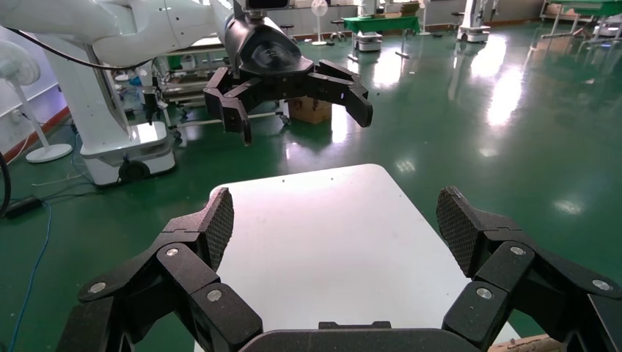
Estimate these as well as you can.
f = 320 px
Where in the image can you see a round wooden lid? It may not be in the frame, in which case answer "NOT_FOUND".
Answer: NOT_FOUND
Quick one: depth of pixel <527, 103> in feet? Roughly is fine. Number only.
Answer: 12
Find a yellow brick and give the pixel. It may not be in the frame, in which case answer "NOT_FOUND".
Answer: NOT_FOUND
